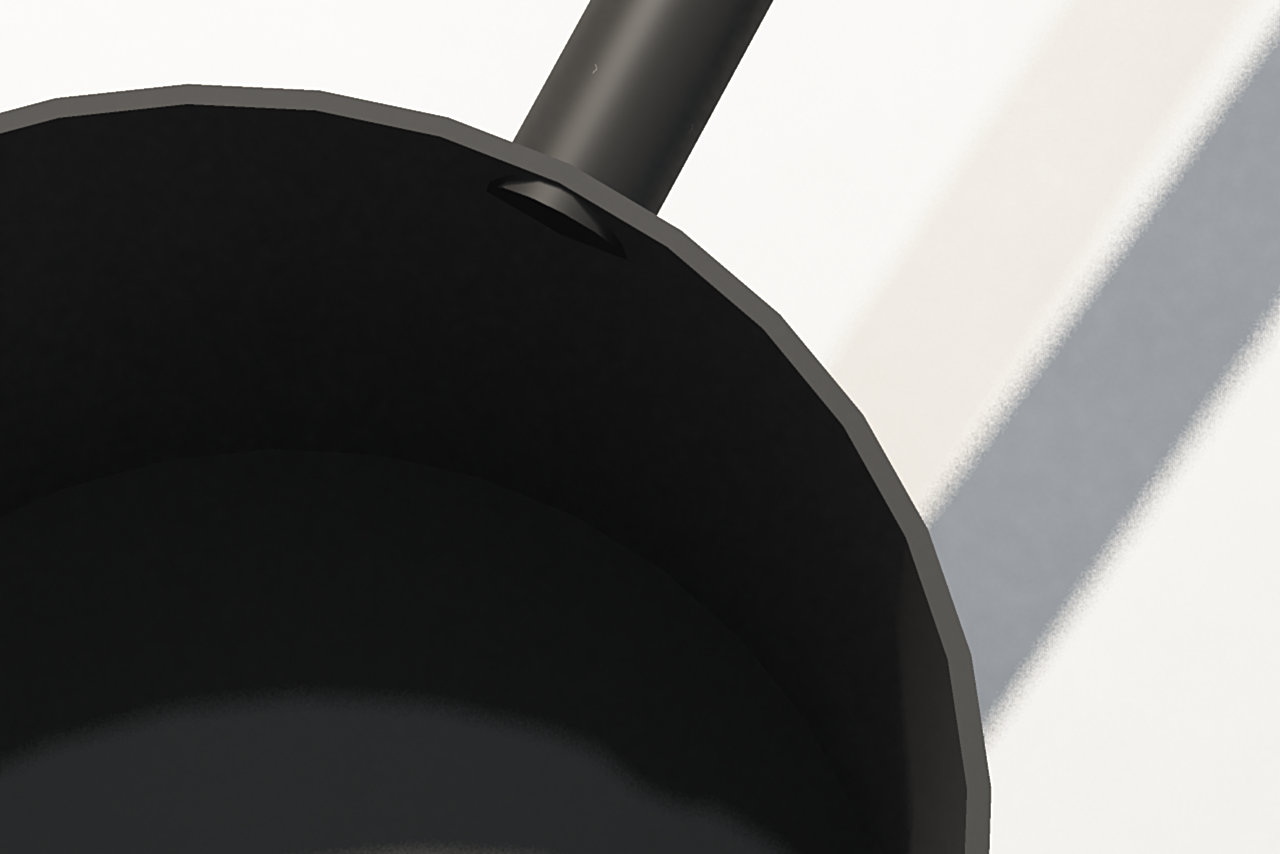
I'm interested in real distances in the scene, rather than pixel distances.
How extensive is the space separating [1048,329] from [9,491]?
6.46 inches

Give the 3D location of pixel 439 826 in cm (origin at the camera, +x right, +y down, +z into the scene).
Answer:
(-3.0, 6.0, 62.5)

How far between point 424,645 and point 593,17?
0.409 ft

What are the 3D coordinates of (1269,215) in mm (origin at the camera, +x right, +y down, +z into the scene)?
(100, -34, 666)

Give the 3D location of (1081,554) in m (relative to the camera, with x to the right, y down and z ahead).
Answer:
(0.068, 0.020, 0.644)

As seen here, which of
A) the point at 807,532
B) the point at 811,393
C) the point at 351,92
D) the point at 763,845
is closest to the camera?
the point at 811,393

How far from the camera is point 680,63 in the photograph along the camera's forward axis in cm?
54.7

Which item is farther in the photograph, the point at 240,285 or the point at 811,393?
the point at 240,285

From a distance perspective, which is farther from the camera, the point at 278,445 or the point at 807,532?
the point at 278,445

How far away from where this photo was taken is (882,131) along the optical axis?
2.207 ft

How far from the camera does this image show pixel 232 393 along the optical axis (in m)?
0.63

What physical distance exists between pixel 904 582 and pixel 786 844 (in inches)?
3.97

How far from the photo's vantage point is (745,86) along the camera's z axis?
0.68 m

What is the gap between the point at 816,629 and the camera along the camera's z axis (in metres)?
0.59

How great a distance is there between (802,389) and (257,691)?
134 millimetres

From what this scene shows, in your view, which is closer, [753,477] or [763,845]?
[753,477]

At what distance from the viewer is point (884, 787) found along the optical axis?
23.28 inches

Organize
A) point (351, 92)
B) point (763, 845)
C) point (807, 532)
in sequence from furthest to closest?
point (351, 92) → point (763, 845) → point (807, 532)

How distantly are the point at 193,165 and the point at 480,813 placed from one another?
118 millimetres

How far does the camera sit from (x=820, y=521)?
1.843 ft

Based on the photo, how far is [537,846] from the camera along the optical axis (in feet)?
2.04

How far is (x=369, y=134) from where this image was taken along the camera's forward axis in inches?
21.63
